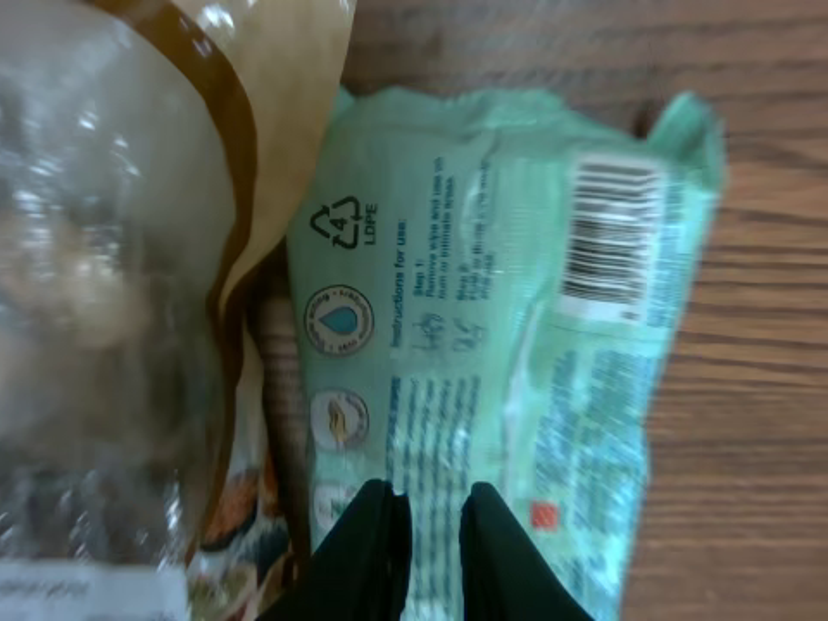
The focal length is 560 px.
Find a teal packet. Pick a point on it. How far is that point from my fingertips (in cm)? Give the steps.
Where the fingertips would meet: pixel (422, 510), depth ~ 9.5 cm
Teal packet: pixel (497, 233), depth ~ 9.8 cm
Ahead = object depth - fingertip depth = 9.8 - 9.5 = 0.3 cm
Right of the fingertips ~ 1.3 cm
Down from the fingertips ~ -4.7 cm
Total distance = sqrt(ahead**2 + right**2 + down**2) = sqrt(0.3**2 + 1.3**2 + (-4.7)**2) = 4.9 cm
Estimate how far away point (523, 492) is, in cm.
11.4
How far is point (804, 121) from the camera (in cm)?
11.8
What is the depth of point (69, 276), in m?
0.085
